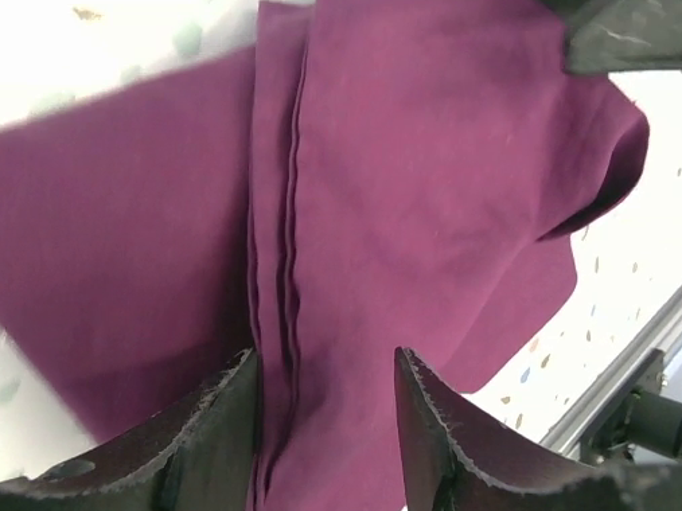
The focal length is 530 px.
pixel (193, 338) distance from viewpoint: 0.15 metres
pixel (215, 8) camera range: 0.21 metres
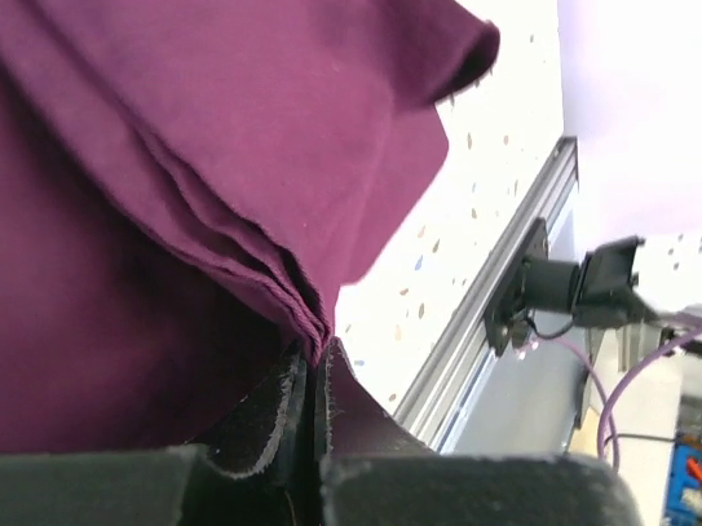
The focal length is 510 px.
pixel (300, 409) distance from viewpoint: 0.09 metres
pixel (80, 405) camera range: 0.15 metres
